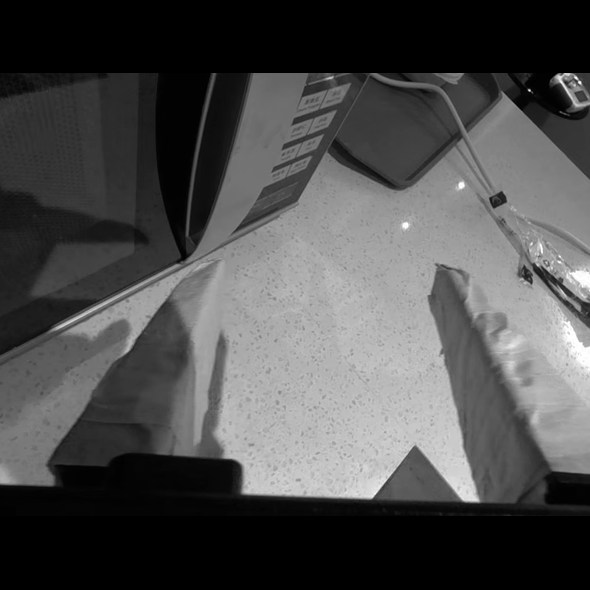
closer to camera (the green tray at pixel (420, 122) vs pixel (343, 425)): Pixel (343, 425).
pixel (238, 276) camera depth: 34.2cm.
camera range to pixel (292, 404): 31.0cm.
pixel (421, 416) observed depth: 34.3cm.
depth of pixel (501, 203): 47.3cm.
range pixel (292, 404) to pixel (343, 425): 4.5cm.
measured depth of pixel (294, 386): 31.6cm.
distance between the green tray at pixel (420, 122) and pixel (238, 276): 33.6cm.
